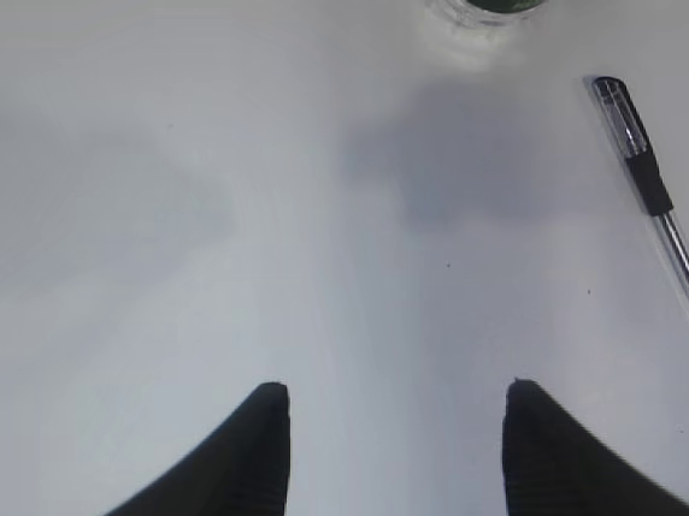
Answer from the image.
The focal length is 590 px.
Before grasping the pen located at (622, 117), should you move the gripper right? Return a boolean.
True
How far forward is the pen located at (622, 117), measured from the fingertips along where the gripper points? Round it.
Close to 18 centimetres.
